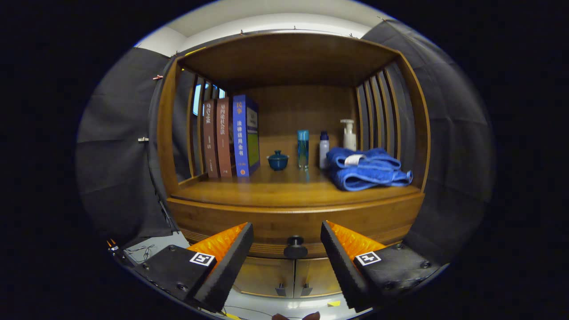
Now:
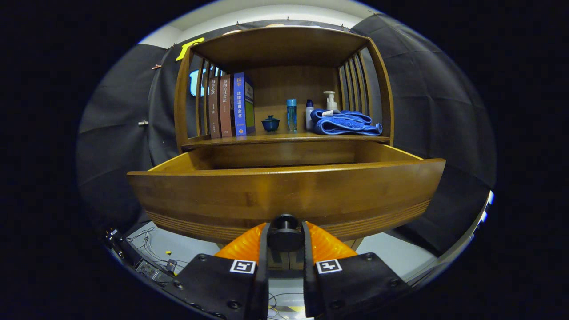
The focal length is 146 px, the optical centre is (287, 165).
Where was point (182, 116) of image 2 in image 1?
[168, 158]
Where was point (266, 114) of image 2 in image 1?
[273, 149]
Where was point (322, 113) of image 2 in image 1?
[345, 160]
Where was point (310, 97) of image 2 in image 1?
[324, 127]
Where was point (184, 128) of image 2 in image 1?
[171, 170]
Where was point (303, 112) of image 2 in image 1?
[316, 145]
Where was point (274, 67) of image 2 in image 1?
[283, 87]
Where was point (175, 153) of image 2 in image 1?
hidden
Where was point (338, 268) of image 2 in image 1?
on the gripper
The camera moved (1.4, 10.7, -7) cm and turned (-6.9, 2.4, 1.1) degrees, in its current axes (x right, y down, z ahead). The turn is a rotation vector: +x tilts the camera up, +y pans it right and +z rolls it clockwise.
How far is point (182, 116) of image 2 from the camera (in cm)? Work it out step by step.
Same point in image 1: (168, 158)
Lens distortion: too large to triangulate
Depth ≈ 28.5 cm
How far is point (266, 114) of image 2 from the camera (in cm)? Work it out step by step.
Same point in image 1: (273, 149)
Lens distortion: too large to triangulate
Depth ≈ 59.4 cm
